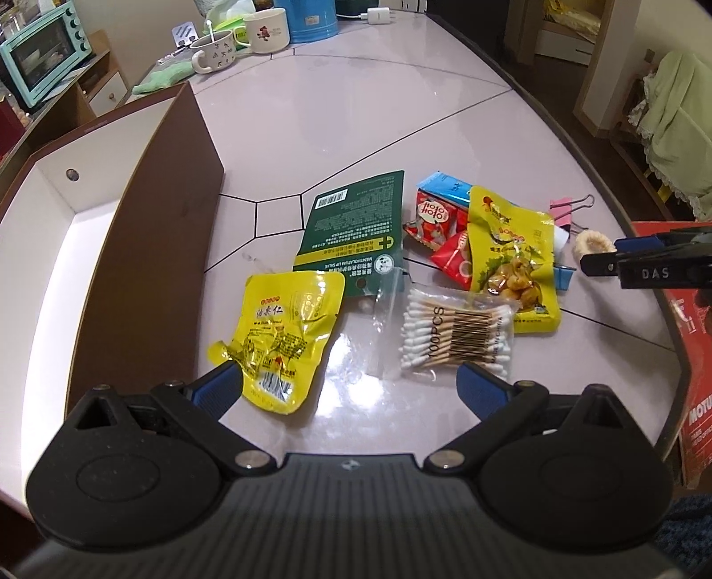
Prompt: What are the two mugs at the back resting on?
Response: The pale tabletop

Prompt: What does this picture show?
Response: It shows a robot gripper above a table scattered with snack pouches, packets and a bag of cotton swabs, beside an open box.

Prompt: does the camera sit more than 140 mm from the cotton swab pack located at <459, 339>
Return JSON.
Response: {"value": true}

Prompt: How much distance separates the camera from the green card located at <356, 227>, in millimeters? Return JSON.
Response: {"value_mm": 254}

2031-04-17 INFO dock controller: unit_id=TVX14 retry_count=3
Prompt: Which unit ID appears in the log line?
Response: The unit ID in the log line is TVX14.

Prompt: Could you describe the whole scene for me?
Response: A dark gripper with blue pads reaches over a glossy, pale tabletop holding yellow snack pouches, a dark green package, a bag of cotton swabs and some red and blue packets. A large open box with brown sides and a white interior stands on the left. Mugs and a blue container sit at the back of the table, and another dark robotic gripper reaches in from the right.

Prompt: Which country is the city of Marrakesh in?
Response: Morocco

